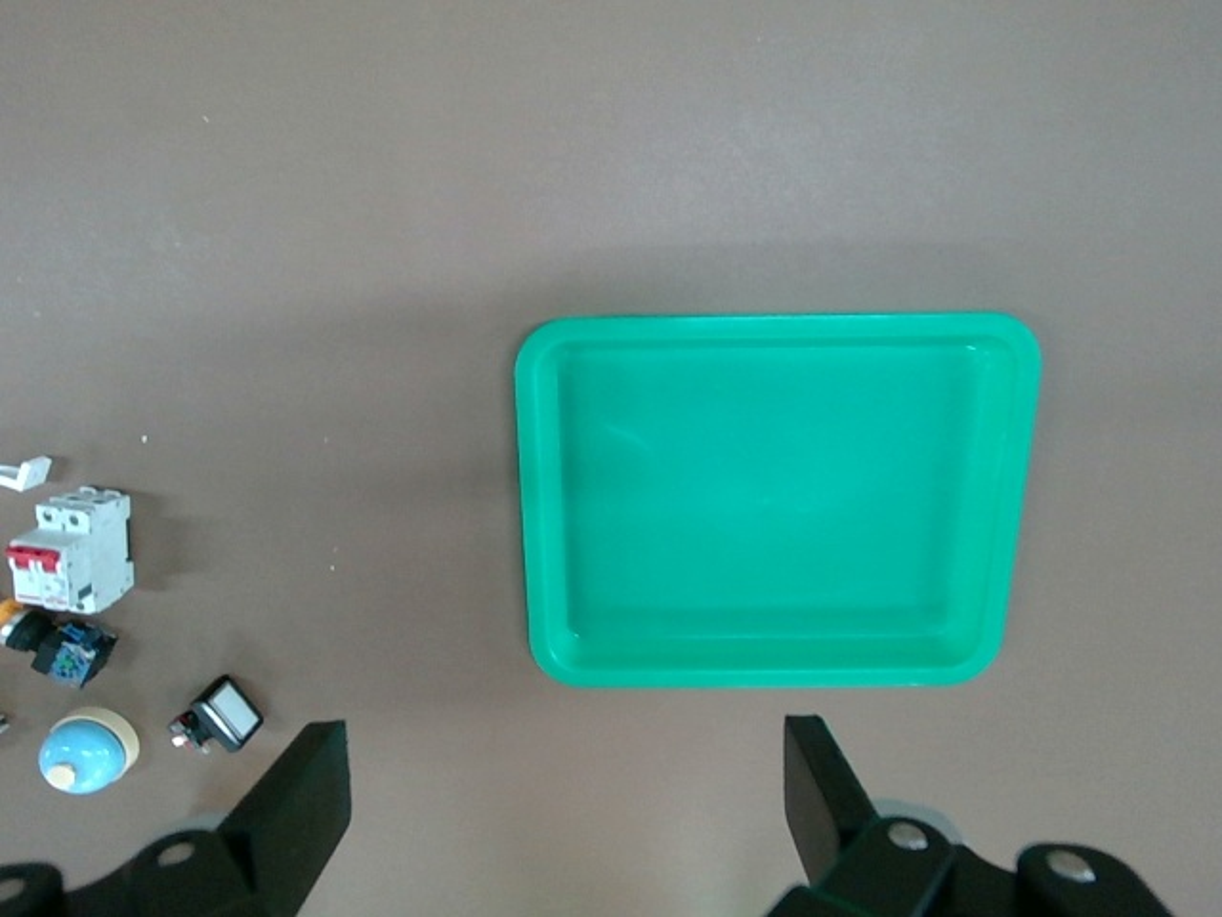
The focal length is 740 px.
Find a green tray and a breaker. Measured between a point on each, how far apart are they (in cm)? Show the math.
Green tray: at (774, 501), depth ≈ 51.7 cm
Breaker: at (69, 564), depth ≈ 48.0 cm
Difference across the image ≈ 47.1 cm
Depth difference = 51.7 − 48.0 = 3.7 cm
Total distance = √(difference across the image² + depth difference²) = √(47.1² + 3.7²) = 47.2 cm
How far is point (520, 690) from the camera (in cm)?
56.7
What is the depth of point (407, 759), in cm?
58.7
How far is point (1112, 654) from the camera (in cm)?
54.4
